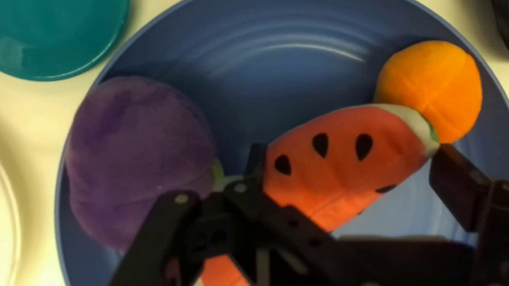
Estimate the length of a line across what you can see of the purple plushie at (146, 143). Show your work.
Actual span ≈ 6.9 cm
Endpoints: (68, 197), (198, 109)
Apparent span = √((198 - 68)² + (197 - 109)²) = 157 px
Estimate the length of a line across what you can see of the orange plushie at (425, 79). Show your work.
Actual span ≈ 5.3 cm
Endpoints: (389, 58), (479, 112)
Apparent span = √((479 - 389)² + (112 - 58)²) = 105 px
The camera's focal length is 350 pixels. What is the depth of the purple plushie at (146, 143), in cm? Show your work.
Distance = focal length × actual span / apparent span = 350 × 6.9 / 157 = 15.4 cm
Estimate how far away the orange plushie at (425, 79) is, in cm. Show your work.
Distance = focal length × actual span / apparent span = 350 × 5.3 / 105 = 17.7 cm
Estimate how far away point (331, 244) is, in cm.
8.6
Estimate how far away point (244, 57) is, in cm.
21.0
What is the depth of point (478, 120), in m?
0.218
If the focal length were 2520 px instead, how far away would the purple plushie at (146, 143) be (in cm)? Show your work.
Distance = focal length × actual span / apparent span = 2520 × 6.9 / 157 = 110.8 cm
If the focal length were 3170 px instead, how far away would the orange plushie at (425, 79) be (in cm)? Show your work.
Distance = focal length × actual span / apparent span = 3170 × 5.3 / 105 = 160.0 cm
